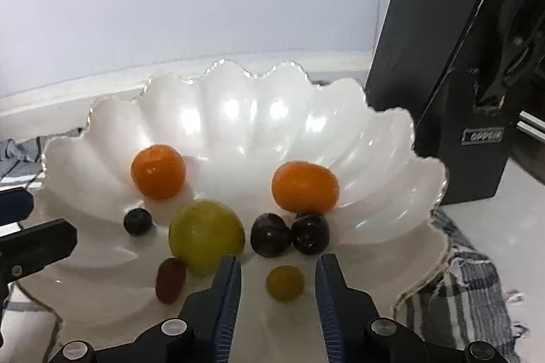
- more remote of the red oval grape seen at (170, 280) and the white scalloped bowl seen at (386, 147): The white scalloped bowl
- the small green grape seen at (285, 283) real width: 2.3 cm
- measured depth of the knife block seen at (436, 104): 21.3 cm
